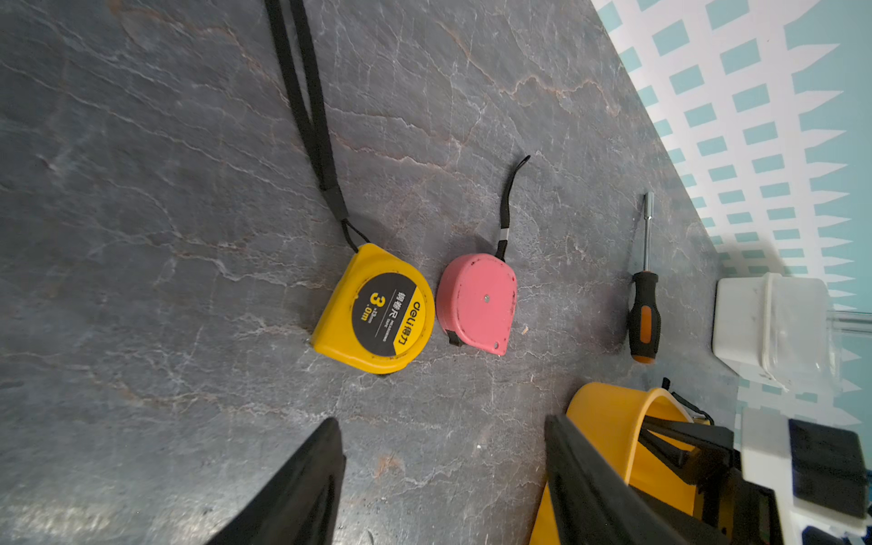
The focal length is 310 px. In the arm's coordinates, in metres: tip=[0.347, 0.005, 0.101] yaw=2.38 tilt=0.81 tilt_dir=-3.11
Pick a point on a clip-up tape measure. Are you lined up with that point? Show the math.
Clip-up tape measure: at (374, 328)
Spot straight below the gripper: (344, 372)
Offset right in the image ~ 0.005 m
Offset up in the image ~ 0.025 m
Image right, in the arm's axes = (cos(yaw), sin(yaw)) = (cos(2.38), sin(2.38)) = (-0.724, 0.690)
Image up, in the arm's axes = (-sin(yaw), cos(yaw)) = (-0.690, -0.724)
Move = offset right * image right + offset up * image up = 0.005 * (-0.724, 0.690) + 0.025 * (-0.690, -0.724) = (-0.021, -0.015) m
Goal = tip + move = (0.347, 0.005) + (-0.021, -0.015) = (0.326, -0.010) m
Distance to move = sqrt((-0.021)**2 + (-0.015)**2) = 0.026 m
Lined up (within 0.02 m)? 0.026 >= 0.02, so no
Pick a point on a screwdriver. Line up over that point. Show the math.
Screwdriver: at (643, 320)
Spot straight below the gripper: (344, 372)
Offset right in the image ~ 0.326 m
Offset up in the image ~ 0.009 m
Image right, in the arm's axes = (cos(yaw), sin(yaw)) = (cos(2.38), sin(2.38)) = (-0.724, 0.690)
Image up, in the arm's axes = (-sin(yaw), cos(yaw)) = (-0.690, -0.724)
Move = offset right * image right + offset up * image up = 0.326 * (-0.724, 0.690) + 0.009 * (-0.690, -0.724) = (-0.242, 0.218) m
Goal = tip + move = (0.347, 0.005) + (-0.242, 0.218) = (0.105, 0.223) m
Distance to move = sqrt((-0.242)**2 + 0.218**2) = 0.326 m
Already lined up (within 0.02 m)? 0.326 >= 0.02, so no
